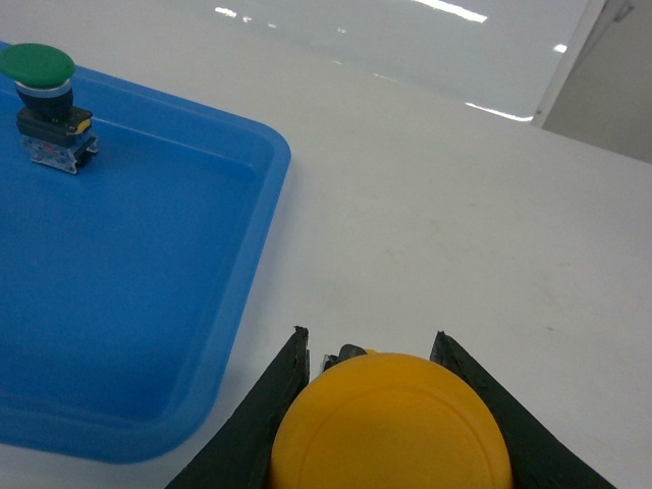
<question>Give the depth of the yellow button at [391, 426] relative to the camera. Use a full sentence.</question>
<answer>The yellow button at [391, 426] is at a depth of 6.3 centimetres.</answer>
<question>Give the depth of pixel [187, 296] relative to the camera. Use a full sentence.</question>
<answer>Pixel [187, 296] is at a depth of 25.6 centimetres.</answer>
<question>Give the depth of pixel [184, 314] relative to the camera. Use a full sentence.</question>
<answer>Pixel [184, 314] is at a depth of 24.8 centimetres.</answer>
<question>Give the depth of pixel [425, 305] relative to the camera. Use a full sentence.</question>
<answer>Pixel [425, 305] is at a depth of 30.8 centimetres.</answer>
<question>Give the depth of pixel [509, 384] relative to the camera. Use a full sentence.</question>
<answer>Pixel [509, 384] is at a depth of 28.5 centimetres.</answer>
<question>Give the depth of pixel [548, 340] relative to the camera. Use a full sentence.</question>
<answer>Pixel [548, 340] is at a depth of 32.0 centimetres.</answer>
